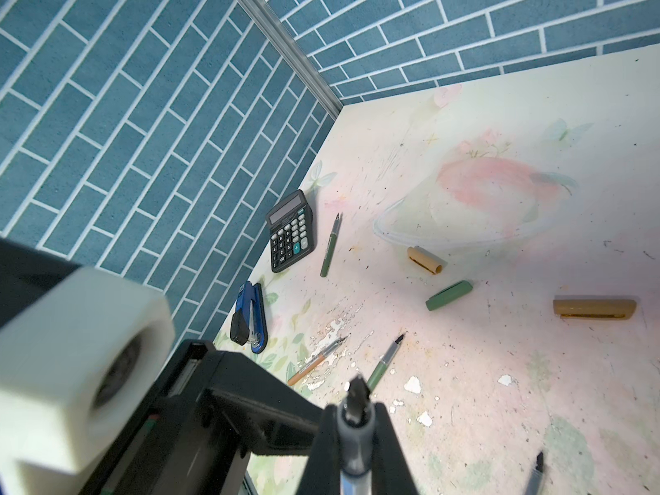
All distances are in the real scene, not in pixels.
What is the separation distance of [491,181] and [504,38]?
0.688 feet

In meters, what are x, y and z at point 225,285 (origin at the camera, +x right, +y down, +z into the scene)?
(-0.258, 0.093, 0.723)

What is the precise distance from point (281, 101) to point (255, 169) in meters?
0.170

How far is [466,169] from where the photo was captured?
1.318ft

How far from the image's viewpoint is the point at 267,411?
4.11 inches

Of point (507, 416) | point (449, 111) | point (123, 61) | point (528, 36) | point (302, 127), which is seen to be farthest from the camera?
point (302, 127)

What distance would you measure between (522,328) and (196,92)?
68.7 centimetres

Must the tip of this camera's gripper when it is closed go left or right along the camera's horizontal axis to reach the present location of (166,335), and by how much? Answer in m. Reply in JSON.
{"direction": "left", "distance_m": 0.045}

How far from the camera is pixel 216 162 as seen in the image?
0.653m

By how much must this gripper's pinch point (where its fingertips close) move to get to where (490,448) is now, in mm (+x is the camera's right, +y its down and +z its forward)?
(147, 125, 154)

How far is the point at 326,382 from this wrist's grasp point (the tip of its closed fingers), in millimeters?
341

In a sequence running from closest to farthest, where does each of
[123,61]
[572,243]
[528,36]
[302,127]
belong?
[572,243]
[528,36]
[123,61]
[302,127]

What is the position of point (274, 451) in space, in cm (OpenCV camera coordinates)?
(-2.2, 7.6, 10.9)

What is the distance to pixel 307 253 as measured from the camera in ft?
1.865

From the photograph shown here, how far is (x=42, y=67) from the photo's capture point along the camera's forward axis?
1.587 feet

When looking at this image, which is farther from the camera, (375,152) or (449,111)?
(375,152)

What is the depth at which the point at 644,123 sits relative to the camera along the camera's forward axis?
274 mm

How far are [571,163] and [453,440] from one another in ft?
1.052

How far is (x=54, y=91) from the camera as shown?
496mm

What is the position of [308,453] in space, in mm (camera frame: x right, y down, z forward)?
(-8, 74, 104)

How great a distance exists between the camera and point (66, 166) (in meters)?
0.519

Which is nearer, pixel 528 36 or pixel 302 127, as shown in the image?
pixel 528 36

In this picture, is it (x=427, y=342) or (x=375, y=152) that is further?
(x=375, y=152)

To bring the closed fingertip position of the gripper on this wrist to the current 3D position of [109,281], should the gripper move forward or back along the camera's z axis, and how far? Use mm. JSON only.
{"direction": "back", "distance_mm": 32}

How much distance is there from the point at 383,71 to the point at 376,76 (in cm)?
2.4

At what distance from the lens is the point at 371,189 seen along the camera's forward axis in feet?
1.723

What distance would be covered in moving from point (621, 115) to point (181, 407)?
1.537 ft
